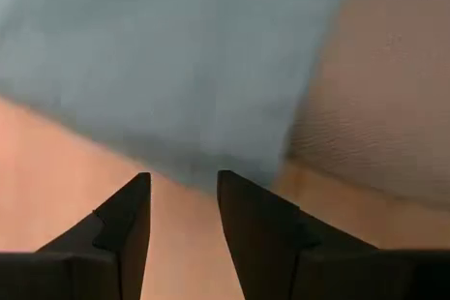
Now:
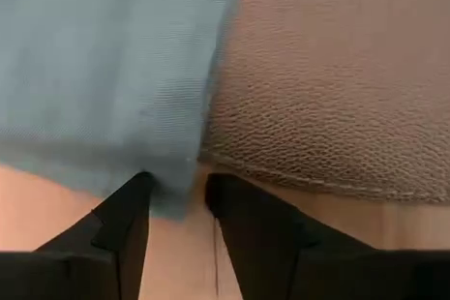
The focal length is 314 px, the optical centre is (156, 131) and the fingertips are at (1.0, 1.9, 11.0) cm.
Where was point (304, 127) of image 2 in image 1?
[383, 140]
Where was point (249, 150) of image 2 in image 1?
[333, 152]
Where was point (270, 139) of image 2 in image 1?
[353, 146]
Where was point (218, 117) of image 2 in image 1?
[309, 121]
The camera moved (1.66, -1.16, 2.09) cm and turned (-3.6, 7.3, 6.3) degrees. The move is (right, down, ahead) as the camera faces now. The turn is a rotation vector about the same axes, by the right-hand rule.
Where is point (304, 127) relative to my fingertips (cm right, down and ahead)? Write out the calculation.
Match in image 1: (383, 140)
Lens distortion: small
Corrected for the turn = (383, 140) rotated by (3.6, -7.3, -6.3) degrees = (326, 99)
Shift in y = 99 - 127 = -28 px
Pixels from centre = 99 - 131 = -32 px
Depth = (focal length × move down - pixels from centre × move ahead) / shift = (314 × (-1.16) - (-32) × 2.09) / (-28) = (-364.24 - (-66.88)) / (-28) = -297.36 / (-28) = 10.6 cm
Right of the camera = (x - centre x) × depth / focal length = (304 - 156) × 10.6 / 314 = 5.0 cm
Down from the camera = (y - centre y) × depth / focal length = (127 - 131) × 10.6 / 314 = -0.1 cm
Offset = (right, down, depth) - fingertips = (5.0, -0.1, 10.6) - (1.0, 1.9, 11.0) = (4.0, -2.0, -0.4) cm
Between the fingers? no
